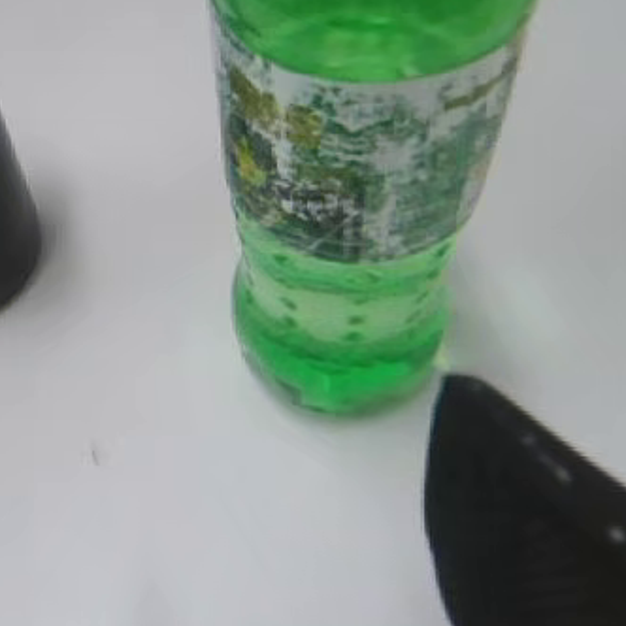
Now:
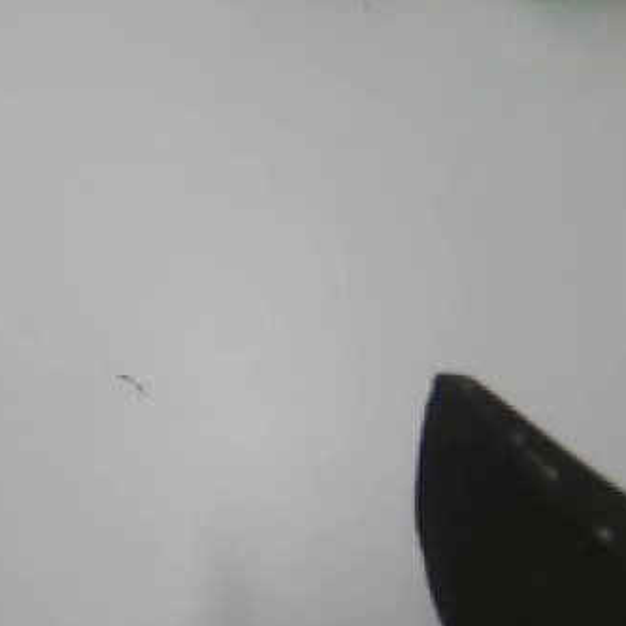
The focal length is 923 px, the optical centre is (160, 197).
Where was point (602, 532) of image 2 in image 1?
on the gripper
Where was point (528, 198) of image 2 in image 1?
out of view
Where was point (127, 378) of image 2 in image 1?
out of view
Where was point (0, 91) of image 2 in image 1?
out of view
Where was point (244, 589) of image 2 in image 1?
out of view
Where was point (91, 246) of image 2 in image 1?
out of view
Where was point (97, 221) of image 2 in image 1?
out of view
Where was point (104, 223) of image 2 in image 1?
out of view
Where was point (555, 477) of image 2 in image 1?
on the gripper
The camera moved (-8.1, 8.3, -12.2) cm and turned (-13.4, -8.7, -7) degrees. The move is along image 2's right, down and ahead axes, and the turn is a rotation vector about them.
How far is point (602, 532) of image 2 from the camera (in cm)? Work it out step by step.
Same point in image 1: it moves with the camera, so can't triangulate
Depth by eye ≈ 8.1 cm
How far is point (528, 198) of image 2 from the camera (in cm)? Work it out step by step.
Same point in image 1: out of view, so can't triangulate
Depth by eye ≈ 34.2 cm
